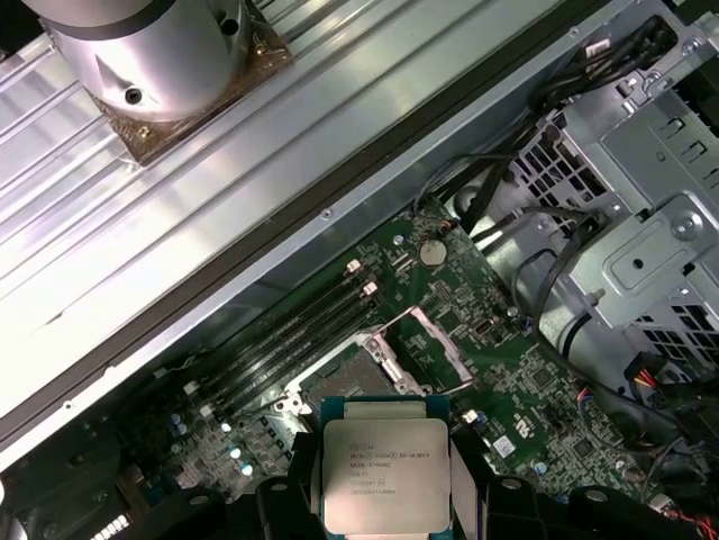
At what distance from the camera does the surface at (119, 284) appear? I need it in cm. I'd estimate 36.1cm.
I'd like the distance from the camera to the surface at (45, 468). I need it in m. Approximately 0.227m.
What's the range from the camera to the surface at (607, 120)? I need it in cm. Around 26.1cm.
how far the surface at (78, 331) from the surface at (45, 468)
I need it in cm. Around 15.8cm.
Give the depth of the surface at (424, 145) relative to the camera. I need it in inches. It's 7.6in away.
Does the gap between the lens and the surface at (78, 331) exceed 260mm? yep
